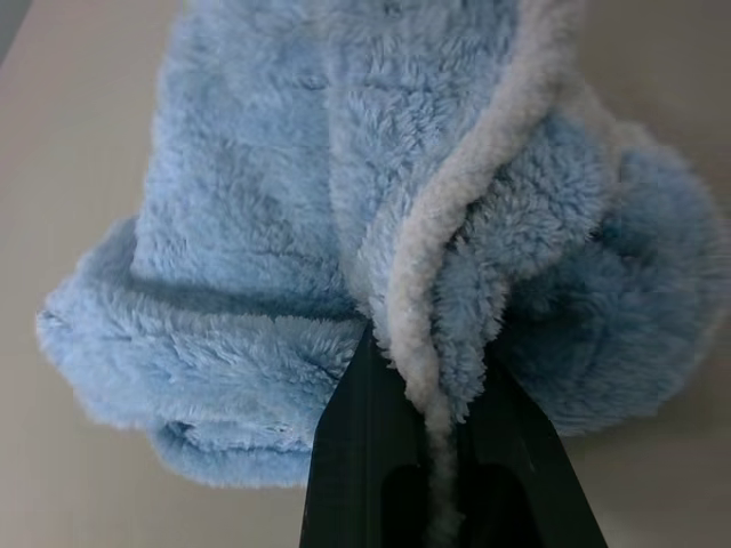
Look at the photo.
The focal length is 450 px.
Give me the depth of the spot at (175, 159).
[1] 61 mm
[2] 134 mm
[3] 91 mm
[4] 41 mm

[3]

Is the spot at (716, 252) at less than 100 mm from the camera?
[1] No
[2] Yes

[2]

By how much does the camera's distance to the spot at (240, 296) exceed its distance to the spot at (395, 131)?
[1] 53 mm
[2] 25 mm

[2]

